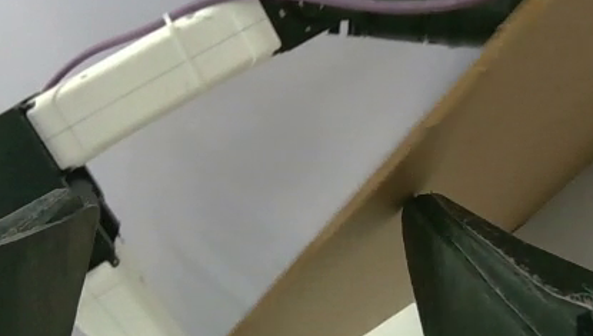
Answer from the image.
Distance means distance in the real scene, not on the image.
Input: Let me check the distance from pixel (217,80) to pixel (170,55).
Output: 0.038m
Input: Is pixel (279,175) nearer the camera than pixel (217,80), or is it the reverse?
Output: Pixel (217,80)
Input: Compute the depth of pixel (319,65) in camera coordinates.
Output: 0.717m
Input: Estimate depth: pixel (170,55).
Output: 0.428m
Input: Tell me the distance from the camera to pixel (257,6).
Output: 0.426m
